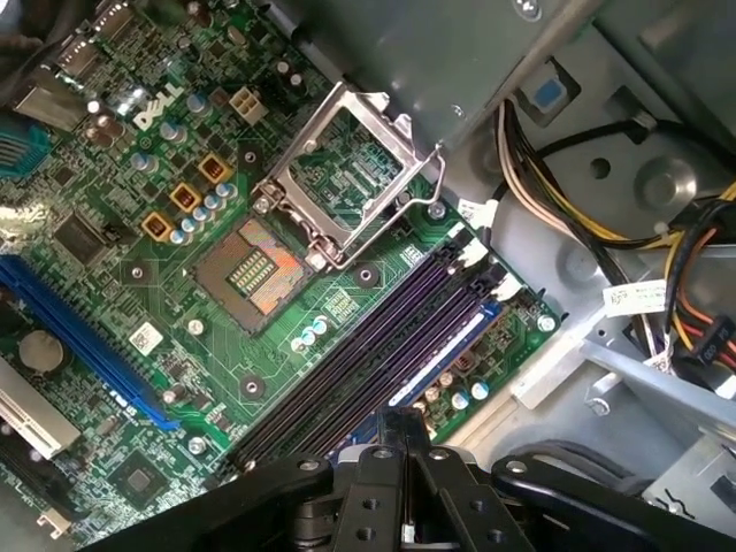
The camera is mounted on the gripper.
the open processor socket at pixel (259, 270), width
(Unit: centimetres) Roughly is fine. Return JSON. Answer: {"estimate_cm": 4}
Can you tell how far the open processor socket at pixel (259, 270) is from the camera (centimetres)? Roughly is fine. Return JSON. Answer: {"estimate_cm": 21}
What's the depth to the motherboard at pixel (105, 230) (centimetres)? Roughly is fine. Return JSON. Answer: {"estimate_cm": 20}
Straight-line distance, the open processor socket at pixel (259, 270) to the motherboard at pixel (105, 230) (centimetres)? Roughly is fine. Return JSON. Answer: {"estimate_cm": 7}
